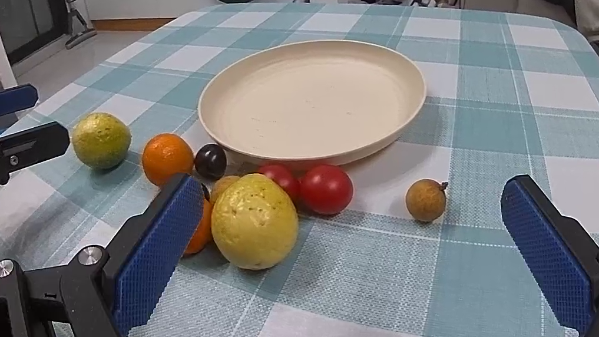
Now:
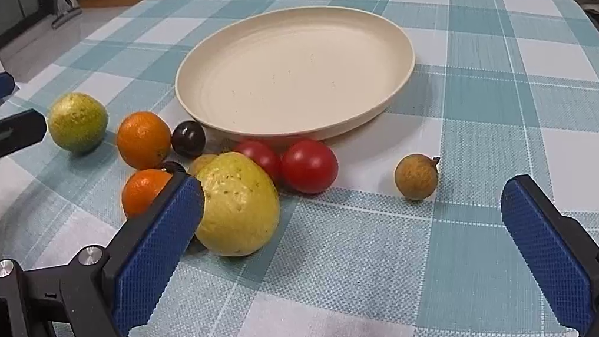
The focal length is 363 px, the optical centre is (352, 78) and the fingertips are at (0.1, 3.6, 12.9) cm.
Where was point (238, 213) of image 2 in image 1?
[261, 227]
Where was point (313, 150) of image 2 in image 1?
[330, 174]
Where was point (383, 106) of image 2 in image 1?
[396, 135]
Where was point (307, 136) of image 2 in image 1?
[325, 162]
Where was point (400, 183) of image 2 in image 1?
[410, 206]
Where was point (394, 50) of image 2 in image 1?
[406, 83]
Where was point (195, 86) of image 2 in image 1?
[216, 112]
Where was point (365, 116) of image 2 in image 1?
[379, 144]
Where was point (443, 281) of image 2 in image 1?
[450, 295]
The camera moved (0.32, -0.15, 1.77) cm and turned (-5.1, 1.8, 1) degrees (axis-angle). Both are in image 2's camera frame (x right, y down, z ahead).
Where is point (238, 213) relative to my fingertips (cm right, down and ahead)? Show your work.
Match in image 1: (261, 227)
Lens distortion: too large to triangulate
Depth ≈ 15.6 cm
Right of the camera ≈ -5.4 cm
Down from the camera ≈ 6.3 cm
From the fingertips = (right, down, depth) − fingertips = (-5.4, 6.3, 15.6) − (0.1, 3.6, 12.9) = (-5.5, 2.7, 2.7) cm
Between the fingers? no
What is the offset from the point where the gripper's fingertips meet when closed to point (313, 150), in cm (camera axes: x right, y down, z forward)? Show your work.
Match in image 1: (330, 174)
Lens distortion: small
With the camera's turn undone = (330, 174) rotated by (5.1, -1.8, -1) degrees = (320, 141)
Disparity in y = 141 − 150 = -9 px, too small to triangulate
Depth ≈ 20.5 cm
Right of the camera = (x − centre x) × depth ÷ focal length = (313 − 352) × 20.5 ÷ 363 = -2.2 cm
Down from the camera = (y − centre y) × depth ÷ focal length = (150 − 78) × 20.5 ÷ 363 = 4.1 cm
From the fingertips = (right, down, depth) − fingertips = (-2.2, 4.1, 20.5) − (0.1, 3.6, 12.9) = (-2.3, 0.5, 7.6) cm
Between the fingers? no
